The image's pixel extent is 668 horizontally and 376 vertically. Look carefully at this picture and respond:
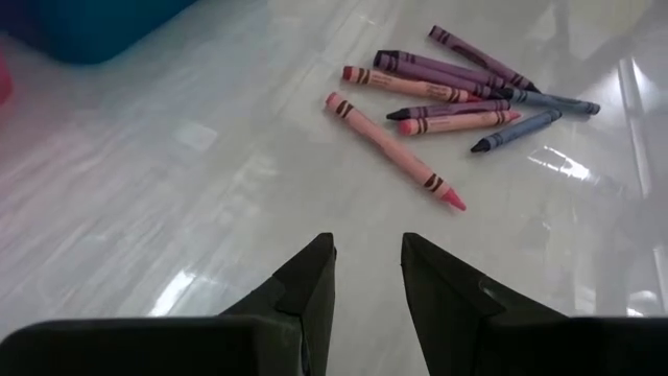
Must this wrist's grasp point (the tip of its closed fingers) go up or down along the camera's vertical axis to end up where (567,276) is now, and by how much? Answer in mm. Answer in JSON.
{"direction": "down", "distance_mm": 26}

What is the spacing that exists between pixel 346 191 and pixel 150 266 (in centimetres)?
8.8

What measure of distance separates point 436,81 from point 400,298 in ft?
0.465

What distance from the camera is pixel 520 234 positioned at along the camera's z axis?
183mm

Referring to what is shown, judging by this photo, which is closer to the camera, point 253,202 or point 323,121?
point 253,202

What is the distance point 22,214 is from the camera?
11.9cm

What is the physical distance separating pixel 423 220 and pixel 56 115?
0.555ft

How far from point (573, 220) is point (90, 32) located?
0.880ft

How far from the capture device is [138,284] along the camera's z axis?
11.9 cm

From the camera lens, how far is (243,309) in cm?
6.2

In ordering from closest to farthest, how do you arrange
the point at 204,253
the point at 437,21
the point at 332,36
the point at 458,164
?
the point at 204,253
the point at 458,164
the point at 332,36
the point at 437,21

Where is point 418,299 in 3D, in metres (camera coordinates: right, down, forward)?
(0.022, 0.029, 0.090)

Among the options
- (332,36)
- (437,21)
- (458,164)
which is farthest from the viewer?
(437,21)

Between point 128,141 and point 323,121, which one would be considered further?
point 323,121

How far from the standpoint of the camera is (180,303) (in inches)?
4.74

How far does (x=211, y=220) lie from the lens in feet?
0.453

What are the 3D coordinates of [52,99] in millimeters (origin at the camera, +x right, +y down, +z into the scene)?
(-121, -40, 142)

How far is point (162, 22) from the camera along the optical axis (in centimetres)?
17.8

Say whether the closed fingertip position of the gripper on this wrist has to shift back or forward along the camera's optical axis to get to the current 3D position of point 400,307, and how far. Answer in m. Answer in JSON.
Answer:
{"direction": "forward", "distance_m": 0.035}

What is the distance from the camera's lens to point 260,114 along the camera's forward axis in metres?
0.171

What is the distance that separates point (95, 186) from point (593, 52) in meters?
0.404

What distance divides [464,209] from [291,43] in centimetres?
13.9

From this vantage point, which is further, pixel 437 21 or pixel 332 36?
pixel 437 21

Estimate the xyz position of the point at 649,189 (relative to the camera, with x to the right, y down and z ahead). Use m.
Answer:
(0.223, -0.002, 0.238)

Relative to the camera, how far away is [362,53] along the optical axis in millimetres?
218

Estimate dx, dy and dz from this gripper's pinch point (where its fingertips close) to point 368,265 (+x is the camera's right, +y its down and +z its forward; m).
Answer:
(0.004, 0.013, 0.040)

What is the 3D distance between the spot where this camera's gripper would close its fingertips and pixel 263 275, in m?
0.048
